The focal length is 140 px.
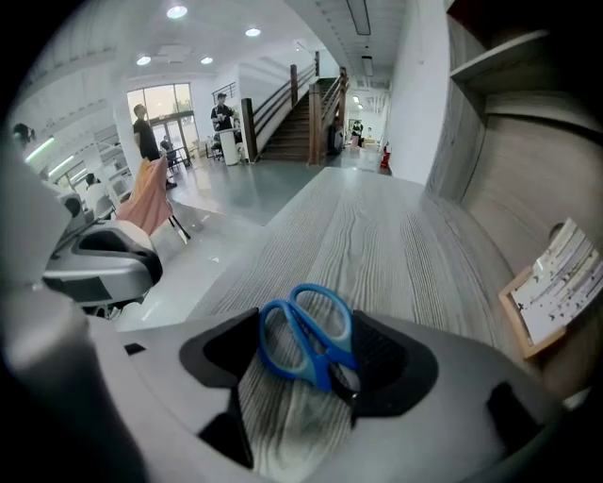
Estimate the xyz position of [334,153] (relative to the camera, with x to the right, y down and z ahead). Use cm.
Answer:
(65.8, -208.0, 298.8)

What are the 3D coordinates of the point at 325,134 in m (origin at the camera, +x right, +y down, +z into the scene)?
(0.382, -2.097, 2.372)

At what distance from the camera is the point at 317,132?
1.92 m

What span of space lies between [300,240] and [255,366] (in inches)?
5.46

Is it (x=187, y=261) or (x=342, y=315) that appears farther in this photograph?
(x=187, y=261)

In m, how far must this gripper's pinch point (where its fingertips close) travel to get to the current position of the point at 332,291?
0.03

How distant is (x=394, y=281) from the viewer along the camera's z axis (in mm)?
130

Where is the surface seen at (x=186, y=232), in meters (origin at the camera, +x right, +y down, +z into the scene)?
(-1.314, -0.104, 1.287)

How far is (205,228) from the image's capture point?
1.37 m

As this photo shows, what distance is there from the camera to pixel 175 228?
1.42 metres

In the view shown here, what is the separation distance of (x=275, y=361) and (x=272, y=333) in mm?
22

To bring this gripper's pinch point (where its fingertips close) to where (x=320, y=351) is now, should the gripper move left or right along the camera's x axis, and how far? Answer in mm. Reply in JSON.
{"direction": "right", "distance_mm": 18}

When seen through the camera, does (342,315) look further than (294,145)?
No

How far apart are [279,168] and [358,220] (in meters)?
2.41

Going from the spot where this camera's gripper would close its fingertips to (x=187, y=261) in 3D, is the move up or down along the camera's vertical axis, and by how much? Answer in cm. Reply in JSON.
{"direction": "down", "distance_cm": 12.5}

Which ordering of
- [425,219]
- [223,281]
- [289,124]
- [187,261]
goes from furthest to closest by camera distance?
[289,124]
[187,261]
[425,219]
[223,281]

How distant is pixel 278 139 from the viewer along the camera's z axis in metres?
2.68

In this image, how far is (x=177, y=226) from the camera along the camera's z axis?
1.44m

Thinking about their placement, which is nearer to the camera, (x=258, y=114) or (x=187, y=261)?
(x=187, y=261)

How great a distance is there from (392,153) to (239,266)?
2687 mm

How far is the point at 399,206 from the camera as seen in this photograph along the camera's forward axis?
9.87 inches

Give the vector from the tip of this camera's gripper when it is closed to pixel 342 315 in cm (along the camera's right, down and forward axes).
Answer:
(3.7, 0.8, 0.3)

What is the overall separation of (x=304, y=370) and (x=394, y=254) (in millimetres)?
154

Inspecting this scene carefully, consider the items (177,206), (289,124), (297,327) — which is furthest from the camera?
(289,124)

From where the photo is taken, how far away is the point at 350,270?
14.3 cm

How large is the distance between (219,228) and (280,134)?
2684 millimetres

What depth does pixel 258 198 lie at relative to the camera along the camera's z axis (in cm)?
142.4
